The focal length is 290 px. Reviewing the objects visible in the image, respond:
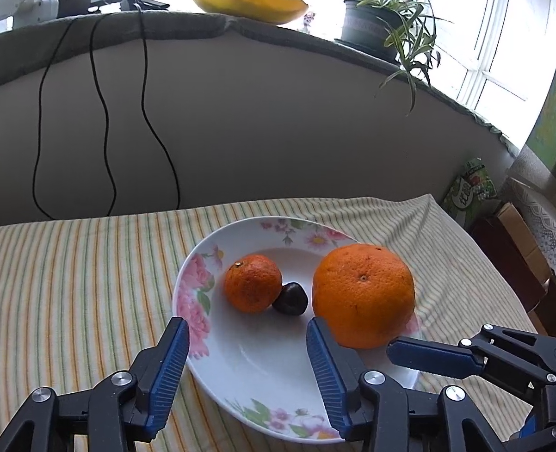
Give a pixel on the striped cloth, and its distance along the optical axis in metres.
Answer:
(21, 294), 0.143 metres

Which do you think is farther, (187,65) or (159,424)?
(187,65)

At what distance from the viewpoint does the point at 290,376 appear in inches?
6.38

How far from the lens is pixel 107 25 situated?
23.1cm

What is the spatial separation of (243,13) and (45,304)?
411 mm

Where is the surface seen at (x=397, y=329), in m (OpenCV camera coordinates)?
(0.079, 0.065, 0.164)

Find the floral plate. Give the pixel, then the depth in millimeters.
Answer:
(203, 299), 171 millimeters

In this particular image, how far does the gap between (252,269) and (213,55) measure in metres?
0.297

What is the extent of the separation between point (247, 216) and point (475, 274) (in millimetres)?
315

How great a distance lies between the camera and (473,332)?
236 millimetres

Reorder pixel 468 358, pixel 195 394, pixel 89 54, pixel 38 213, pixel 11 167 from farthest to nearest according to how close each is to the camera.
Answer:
pixel 38 213 → pixel 11 167 → pixel 89 54 → pixel 195 394 → pixel 468 358

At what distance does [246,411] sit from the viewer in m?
0.117

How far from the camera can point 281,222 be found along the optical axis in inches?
9.44

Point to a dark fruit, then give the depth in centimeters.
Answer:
[291, 297], 18.8 centimeters

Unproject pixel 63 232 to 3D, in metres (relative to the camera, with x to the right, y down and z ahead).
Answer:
(-0.189, 0.001, 0.201)

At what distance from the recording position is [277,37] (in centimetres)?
33.7

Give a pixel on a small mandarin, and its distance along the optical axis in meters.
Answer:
(252,282), 0.172 meters

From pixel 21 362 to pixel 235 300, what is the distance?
0.155m

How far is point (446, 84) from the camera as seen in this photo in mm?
1468

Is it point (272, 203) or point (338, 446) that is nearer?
point (338, 446)

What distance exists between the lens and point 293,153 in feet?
1.574

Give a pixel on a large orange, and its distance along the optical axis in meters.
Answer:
(363,295), 0.162 meters
